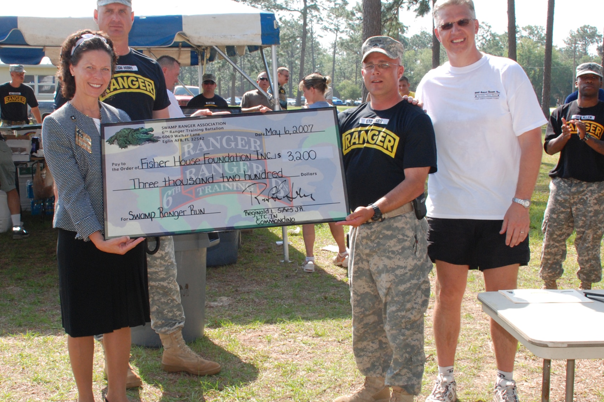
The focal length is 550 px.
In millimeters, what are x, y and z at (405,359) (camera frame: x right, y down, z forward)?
(502, 768, 2669)

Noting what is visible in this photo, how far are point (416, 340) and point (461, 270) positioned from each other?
501 mm

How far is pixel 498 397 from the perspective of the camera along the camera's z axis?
9.84 ft

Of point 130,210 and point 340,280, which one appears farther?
point 340,280

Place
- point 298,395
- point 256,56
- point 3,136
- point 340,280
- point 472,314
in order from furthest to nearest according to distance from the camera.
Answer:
point 256,56 > point 3,136 > point 340,280 > point 472,314 > point 298,395

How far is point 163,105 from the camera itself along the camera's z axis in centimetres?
342

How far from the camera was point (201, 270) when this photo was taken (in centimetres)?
391

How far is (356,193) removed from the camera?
2.72 m

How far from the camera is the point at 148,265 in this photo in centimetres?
339

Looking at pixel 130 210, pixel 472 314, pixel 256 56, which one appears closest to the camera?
pixel 130 210

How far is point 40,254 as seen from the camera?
6500 millimetres

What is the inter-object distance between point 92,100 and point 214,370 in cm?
185

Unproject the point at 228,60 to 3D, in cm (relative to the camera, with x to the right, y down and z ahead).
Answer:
(-93, -177, 699)

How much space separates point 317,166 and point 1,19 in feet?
15.9

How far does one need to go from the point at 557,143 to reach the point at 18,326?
15.4 ft

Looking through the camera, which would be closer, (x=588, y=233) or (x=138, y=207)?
(x=138, y=207)

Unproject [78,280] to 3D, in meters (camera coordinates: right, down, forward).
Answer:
(-1.06, 0.38, 2.58)

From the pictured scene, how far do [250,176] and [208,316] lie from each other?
2.32 metres

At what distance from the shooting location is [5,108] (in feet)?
31.1

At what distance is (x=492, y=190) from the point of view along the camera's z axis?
111 inches

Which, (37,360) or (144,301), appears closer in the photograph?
(144,301)

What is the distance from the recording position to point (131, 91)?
10.6 ft

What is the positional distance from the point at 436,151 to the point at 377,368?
119 centimetres
